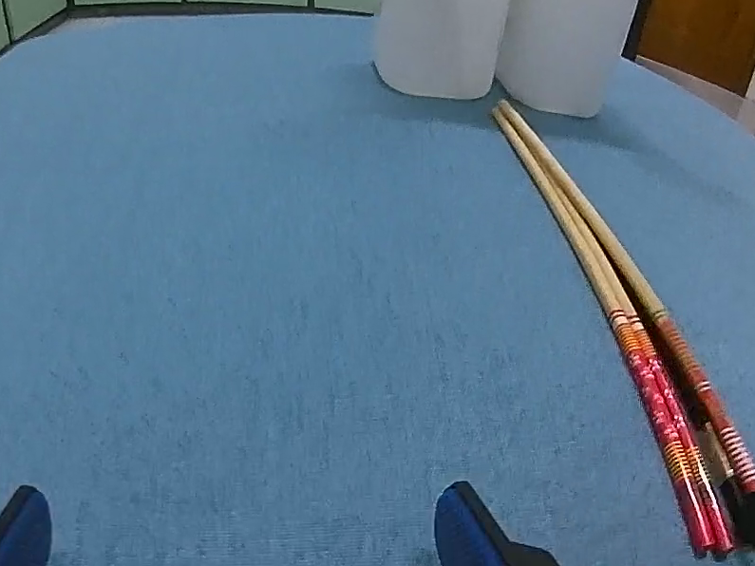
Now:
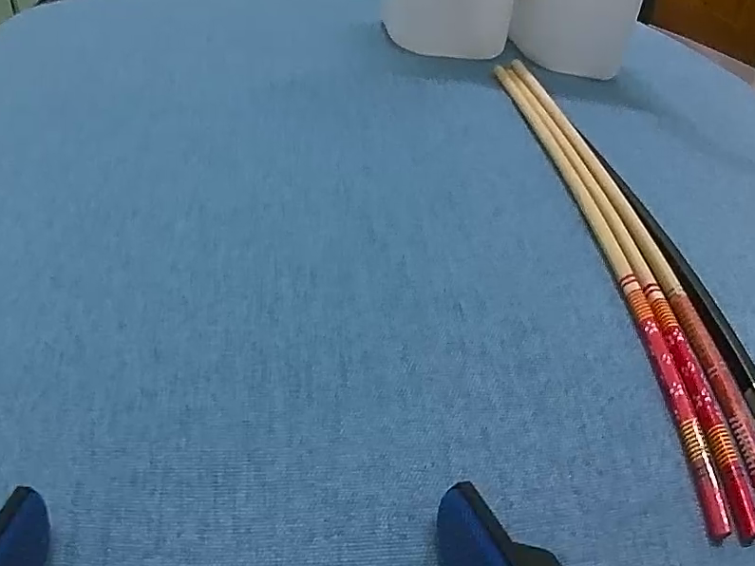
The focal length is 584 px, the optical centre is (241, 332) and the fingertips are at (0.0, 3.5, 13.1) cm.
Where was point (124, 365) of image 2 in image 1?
[126, 393]
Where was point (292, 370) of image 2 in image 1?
[284, 400]
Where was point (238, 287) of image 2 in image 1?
[233, 320]
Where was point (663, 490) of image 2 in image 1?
[633, 511]
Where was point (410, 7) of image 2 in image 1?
[400, 48]
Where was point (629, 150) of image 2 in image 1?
[609, 187]
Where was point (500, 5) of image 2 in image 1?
[487, 46]
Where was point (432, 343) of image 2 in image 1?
[415, 374]
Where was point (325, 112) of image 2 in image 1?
[316, 152]
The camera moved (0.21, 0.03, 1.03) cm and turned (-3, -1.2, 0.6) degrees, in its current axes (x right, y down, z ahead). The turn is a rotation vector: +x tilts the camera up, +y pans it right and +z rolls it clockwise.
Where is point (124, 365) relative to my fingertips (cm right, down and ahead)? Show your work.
Match in image 1: (126, 393)
Lens distortion: small
Corrected for the turn = (126, 393) rotated by (3, 1.2, -0.6) degrees = (140, 363)
Parallax in x = 140 - 124 = 16 px
Pixels from centre = 140 - 241 = -101 px
Depth = (focal length * move right - pixels from centre * move ahead) / parallax = (584 * 0.21 - (-101) * 1.03) / 16 = (122.64 - (-104.03)) / 16 = 226.67 / 16 = 14.2 cm
Right of the camera = (x - centre x) * depth / focal length = (124 - 241) * 14.2 / 584 = -2.8 cm
Down from the camera = (y - centre y) * depth / focal length = (365 - 332) * 14.2 / 584 = 0.8 cm
Offset = (right, down, depth) - fingertips = (-2.8, 0.8, 14.2) - (0.0, 3.5, 13.1) = (-2.8, -2.7, 1.1) cm
Between the fingers? no
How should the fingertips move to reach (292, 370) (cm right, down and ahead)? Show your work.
Match in image 1: (284, 400)
Lens distortion: small
Corrected for the turn = (284, 400) rotated by (3, 1.2, -0.6) degrees = (297, 369)
Parallax in x = 297 - 292 = 5 px, too small to triangulate
Depth by eye ≈ 14.5 cm
Right of the camera = (x - centre x) * depth / focal length = (292 - 241) * 14.5 / 584 = 1.3 cm
Down from the camera = (y - centre y) * depth / focal length = (370 - 332) * 14.5 / 584 = 0.9 cm
Offset = (right, down, depth) - fingertips = (1.3, 0.9, 14.5) - (0.0, 3.5, 13.1) = (1.3, -2.6, 1.4) cm
Between the fingers? no
